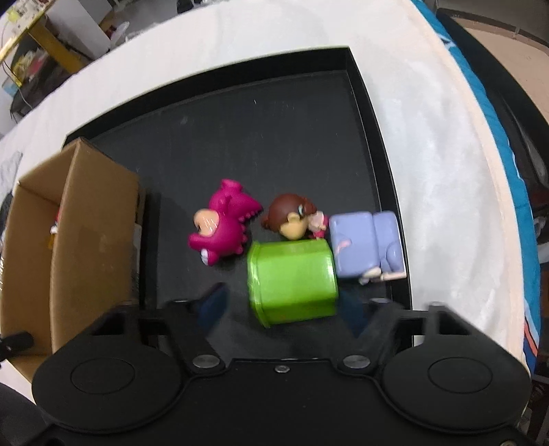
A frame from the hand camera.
Operator: So how far away from us is the surface at (349, 278) in this picture?
Robot: roughly 15 cm
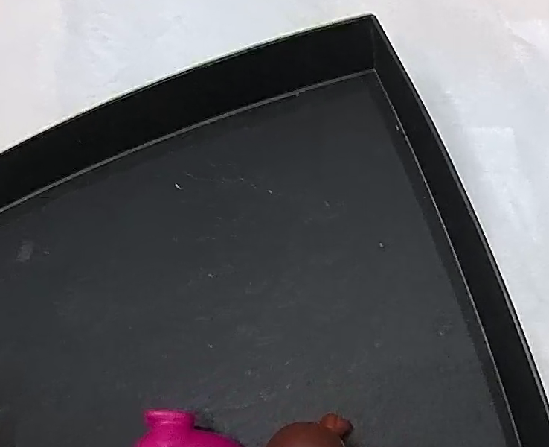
Operator: So how far away from us is the surface at (129, 24) in this picture?
Robot: roughly 32 cm
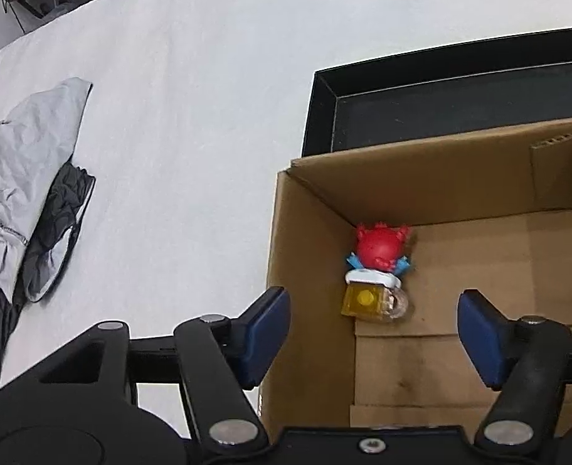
Operator: So how far away from us is the surface at (148, 241) in this picture?
Robot: roughly 43 cm
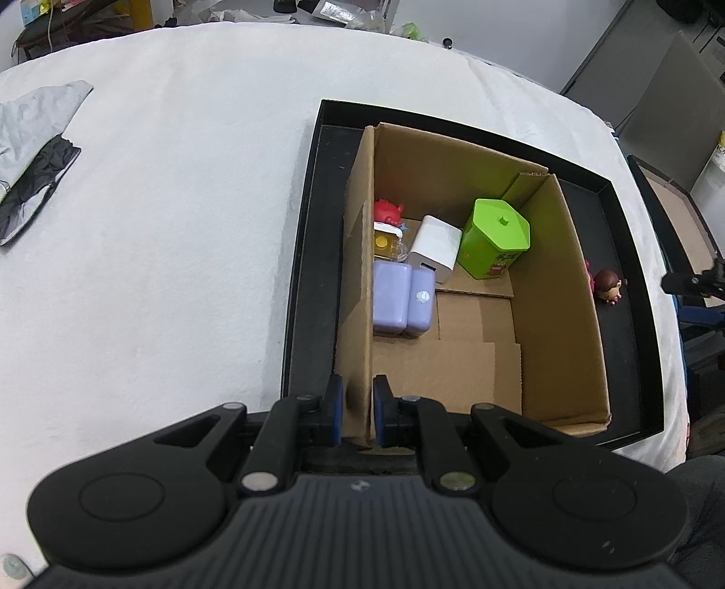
Operator: So how far away from us is the surface at (259, 239) in this picture?
Robot: roughly 27 cm
